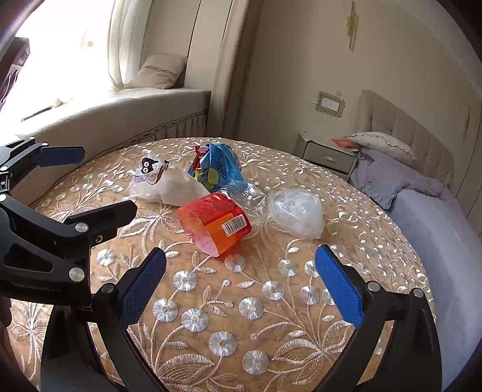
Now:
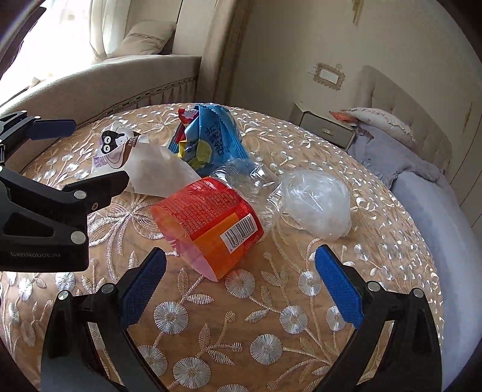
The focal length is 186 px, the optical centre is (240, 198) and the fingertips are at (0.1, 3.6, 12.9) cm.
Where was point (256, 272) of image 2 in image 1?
[246, 256]
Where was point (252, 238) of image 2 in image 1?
[242, 230]
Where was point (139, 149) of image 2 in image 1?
[168, 172]
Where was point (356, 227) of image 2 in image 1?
[335, 232]
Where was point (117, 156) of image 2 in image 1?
[153, 176]
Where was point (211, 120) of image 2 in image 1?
[218, 154]
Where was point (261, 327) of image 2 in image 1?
[248, 292]
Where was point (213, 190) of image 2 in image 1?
[218, 200]
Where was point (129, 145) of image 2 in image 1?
[162, 169]
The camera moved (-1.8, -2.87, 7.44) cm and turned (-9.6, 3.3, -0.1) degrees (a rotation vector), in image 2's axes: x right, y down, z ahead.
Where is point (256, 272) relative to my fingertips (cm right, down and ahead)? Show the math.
Same point in image 1: (246, 256)
Lens distortion: small
Without the rotation = (246, 256) rotated by (9.6, -3.3, 0.1) degrees = (235, 223)
Disparity in y = 223 - 272 = -49 px
Pixels from centre = 223 - 198 = 25 px
Depth = (focal length · move down - pixels from centre · move ahead) / disparity = (186 · (-2.87) - 25 · 7.44) / (-49) = (-533.82 - 186) / (-49) = -719.82 / (-49) = 14.7 cm
Right of the camera ≈ 1.3 cm
Down from the camera ≈ 6.2 cm
Offset = (right, down, depth) - fingertips = (1.3, 6.2, 14.7) - (0.1, 3.6, 12.9) = (1.2, 2.6, 1.8) cm
Between the fingers? no
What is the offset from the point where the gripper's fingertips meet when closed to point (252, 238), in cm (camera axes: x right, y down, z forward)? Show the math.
Same point in image 1: (242, 230)
Lens distortion: small
Without the rotation = (242, 230) rotated by (9.6, -3.3, 0.1) degrees = (231, 199)
Disparity in y = 199 - 238 = -39 px
Pixels from centre = 199 - 198 = 1 px
Depth = (focal length · move down - pixels from centre · move ahead) / disparity = (186 · (-2.87) - 1 · 7.44) / (-39) = (-533.82 - 7.44) / (-39) = -541.26 / (-39) = 13.9 cm
Right of the camera = (x - centre x) · depth / focal length = (252 - 240) · 13.9 / 186 = 0.9 cm
Down from the camera = (y - centre y) · depth / focal length = (238 - 198) · 13.9 / 186 = 3.0 cm
Offset = (right, down, depth) - fingertips = (0.9, 3.0, 13.9) - (0.1, 3.6, 12.9) = (0.8, -0.6, 1.0) cm
Between the fingers? maybe
